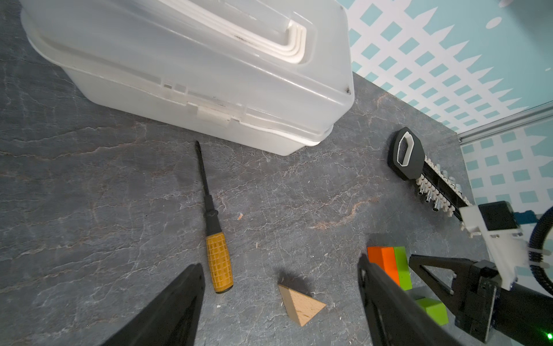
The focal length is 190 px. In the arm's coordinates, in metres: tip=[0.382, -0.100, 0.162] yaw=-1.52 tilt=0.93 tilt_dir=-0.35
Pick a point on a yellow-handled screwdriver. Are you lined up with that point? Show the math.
Yellow-handled screwdriver: pixel (218, 260)
Where the gripper would land, going straight down: (221, 261)
Error right in the picture: about -0.003 m
Error up in the picture: about 0.001 m
Picture right, in the arm's axes = (cos(yaw), sin(yaw)) = (cos(-1.52), sin(-1.52)) = (0.051, -0.999)
Picture up, in the arm's axes = (-sin(yaw), cos(yaw)) = (0.999, 0.051)
Move = error right * picture right + error up * picture up = -0.003 * (0.051, -0.999) + 0.001 * (0.999, 0.051) = (0.001, 0.003) m
Target = tip + move = (0.382, -0.100) + (0.001, 0.003) = (0.383, -0.097) m
Distance to move = sqrt(0.001^2 + 0.003^2) = 0.003 m
Lined up (within 0.02 m)? 0.003 < 0.02, so yes
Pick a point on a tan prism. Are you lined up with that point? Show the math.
Tan prism: pixel (302, 304)
Where the gripper would land, going straight down: (221, 261)
Error right in the picture: about 0.095 m
Error up in the picture: about -0.044 m
Picture right, in the arm's axes = (cos(yaw), sin(yaw)) = (cos(-1.52), sin(-1.52)) = (0.051, -0.999)
Picture up, in the arm's axes = (-sin(yaw), cos(yaw)) = (0.999, 0.051)
Move = error right * picture right + error up * picture up = 0.095 * (0.051, -0.999) + (-0.044) * (0.999, 0.051) = (-0.039, -0.097) m
Target = tip + move = (0.382, -0.100) + (-0.039, -0.097) = (0.343, -0.197) m
Distance to move = sqrt((-0.039)^2 + (-0.097)^2) = 0.105 m
Lined up (within 0.02 m)? 0.105 >= 0.02, so no
